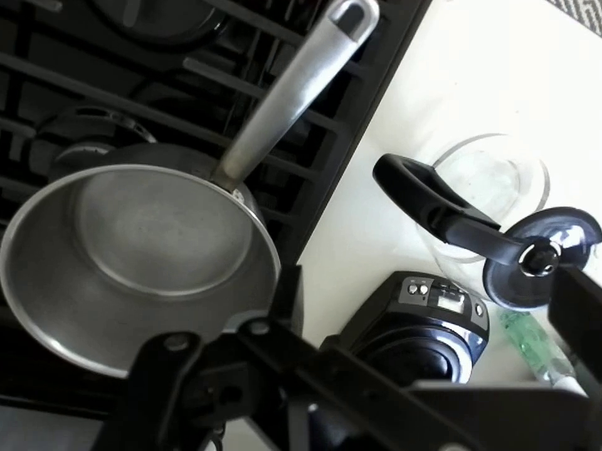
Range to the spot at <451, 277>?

53.8 centimeters

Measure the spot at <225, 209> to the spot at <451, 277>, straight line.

28.4 centimeters

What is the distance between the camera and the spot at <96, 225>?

41.7 centimeters

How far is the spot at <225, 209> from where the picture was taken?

42.5 centimeters

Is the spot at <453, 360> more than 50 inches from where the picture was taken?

no

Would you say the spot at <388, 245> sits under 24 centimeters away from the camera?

no

